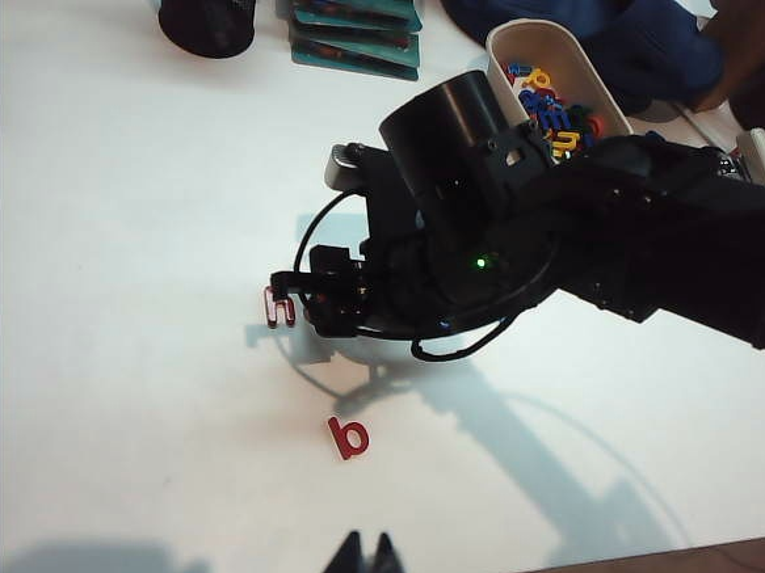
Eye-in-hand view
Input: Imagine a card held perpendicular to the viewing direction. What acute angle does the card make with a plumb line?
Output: 57°
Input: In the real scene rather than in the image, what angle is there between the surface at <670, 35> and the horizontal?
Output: 28°
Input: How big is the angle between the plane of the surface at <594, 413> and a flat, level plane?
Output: 0°
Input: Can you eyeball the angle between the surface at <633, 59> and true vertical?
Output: 9°
